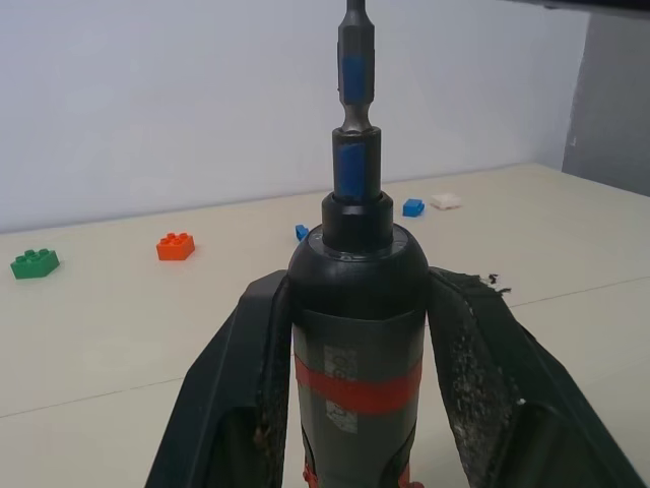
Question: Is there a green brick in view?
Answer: Yes, on the left.

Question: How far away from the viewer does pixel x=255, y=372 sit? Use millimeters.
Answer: 63 mm.

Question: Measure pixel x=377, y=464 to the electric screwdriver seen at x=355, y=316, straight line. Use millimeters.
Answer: 44 mm.

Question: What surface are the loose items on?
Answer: A pale, cream-coloured tabletop

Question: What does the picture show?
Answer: A robot gripper holds a dark power tool with a red band and a bit at its tip, with a few small toy bricks on the pale surface behind it.

